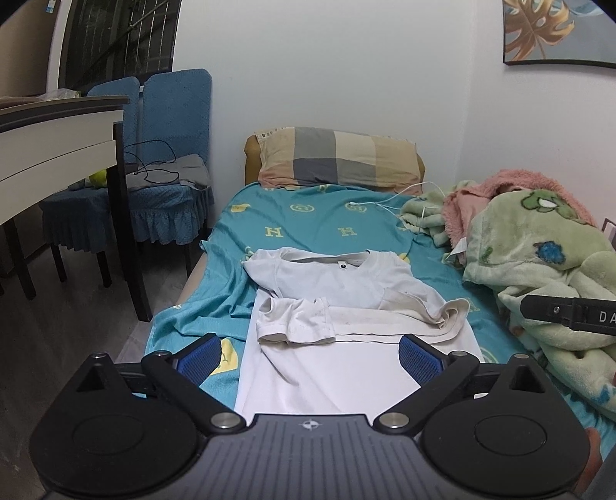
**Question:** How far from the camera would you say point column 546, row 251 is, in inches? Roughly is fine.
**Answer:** Roughly 15 in from the viewpoint.

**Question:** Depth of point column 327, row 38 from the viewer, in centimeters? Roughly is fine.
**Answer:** 104 cm from the camera.

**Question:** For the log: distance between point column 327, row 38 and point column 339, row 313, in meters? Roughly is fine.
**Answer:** I'd say 1.32 m.

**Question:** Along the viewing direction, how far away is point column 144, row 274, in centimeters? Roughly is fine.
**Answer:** I'd say 117 cm.

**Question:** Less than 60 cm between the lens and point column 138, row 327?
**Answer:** No

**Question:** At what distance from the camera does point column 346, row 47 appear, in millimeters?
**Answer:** About 1062 mm from the camera.

